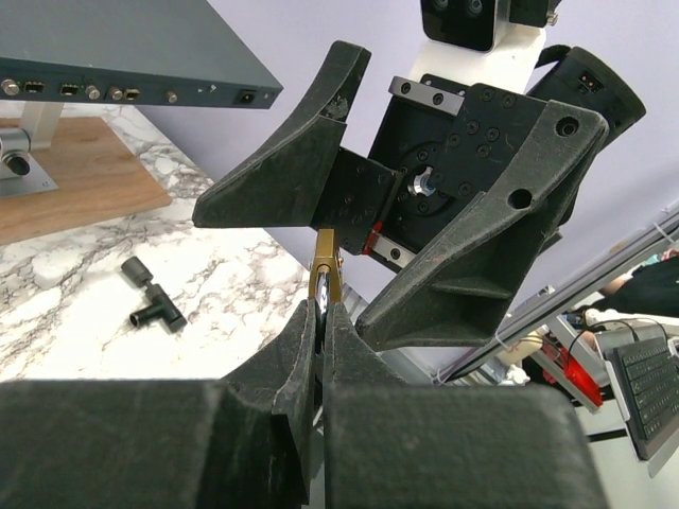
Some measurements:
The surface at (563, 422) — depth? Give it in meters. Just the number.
0.033
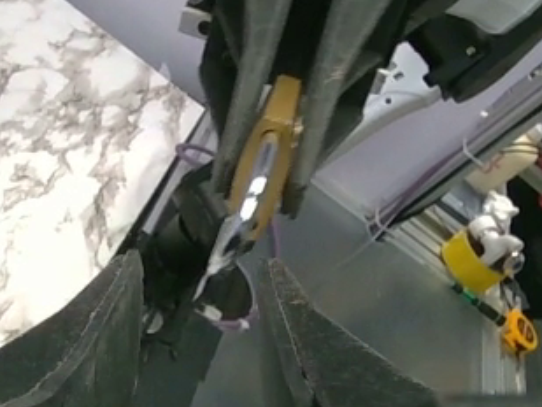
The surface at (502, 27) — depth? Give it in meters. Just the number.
0.533
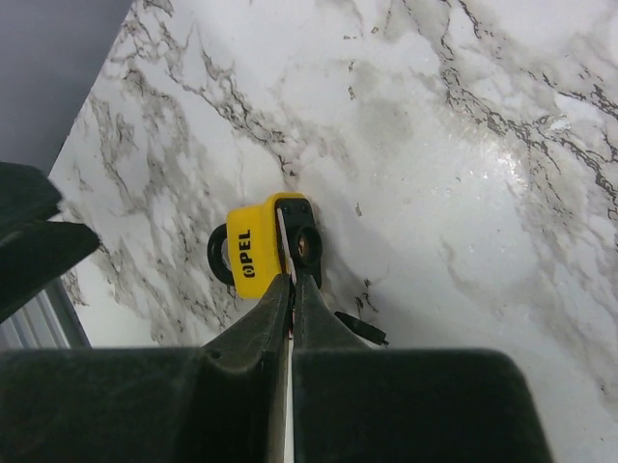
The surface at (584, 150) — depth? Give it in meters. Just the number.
0.129
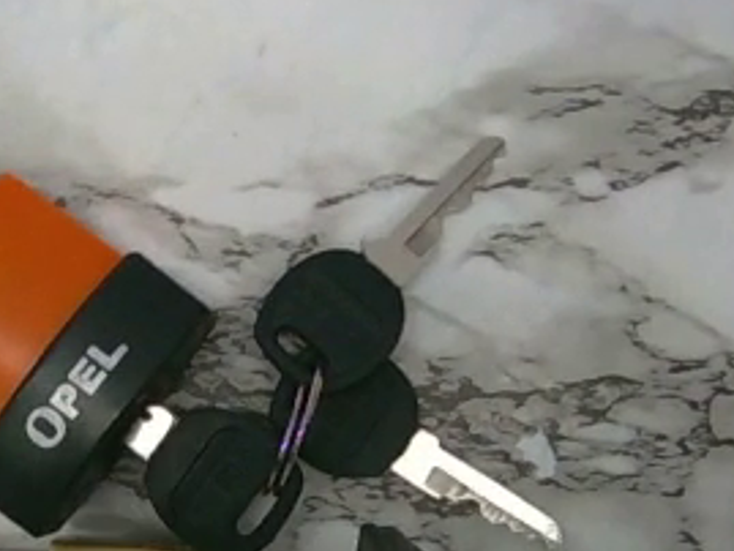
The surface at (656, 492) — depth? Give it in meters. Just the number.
0.191
